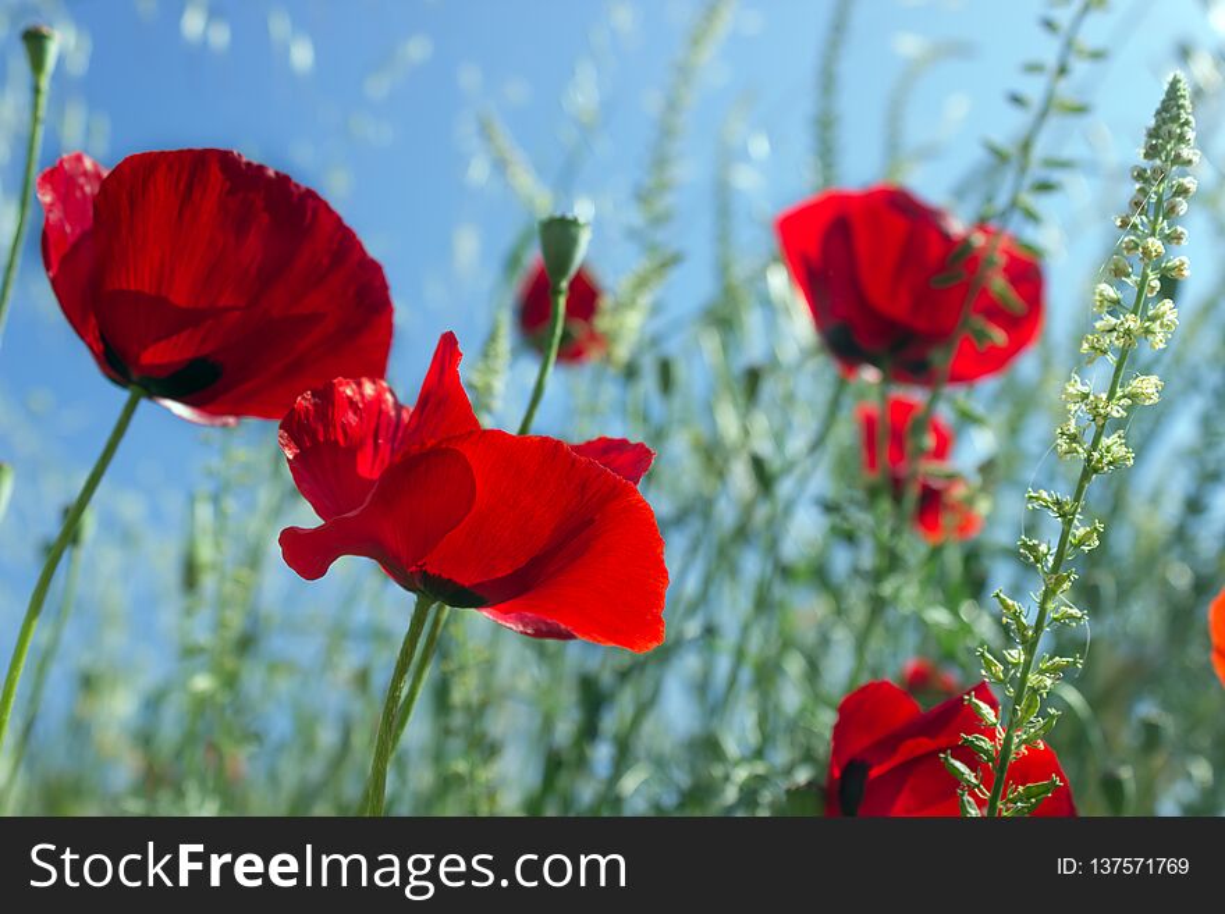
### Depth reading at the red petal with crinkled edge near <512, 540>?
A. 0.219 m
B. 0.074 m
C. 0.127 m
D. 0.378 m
D

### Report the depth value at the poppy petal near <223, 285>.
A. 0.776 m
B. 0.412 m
B

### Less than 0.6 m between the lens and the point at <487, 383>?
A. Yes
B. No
A

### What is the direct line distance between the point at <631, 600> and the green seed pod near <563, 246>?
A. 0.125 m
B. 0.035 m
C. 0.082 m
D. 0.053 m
C

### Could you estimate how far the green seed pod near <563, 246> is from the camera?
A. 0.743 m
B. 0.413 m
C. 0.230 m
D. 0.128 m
B

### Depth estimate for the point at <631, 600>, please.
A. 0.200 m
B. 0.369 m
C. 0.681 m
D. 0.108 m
B

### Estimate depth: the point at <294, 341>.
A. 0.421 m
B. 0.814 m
A

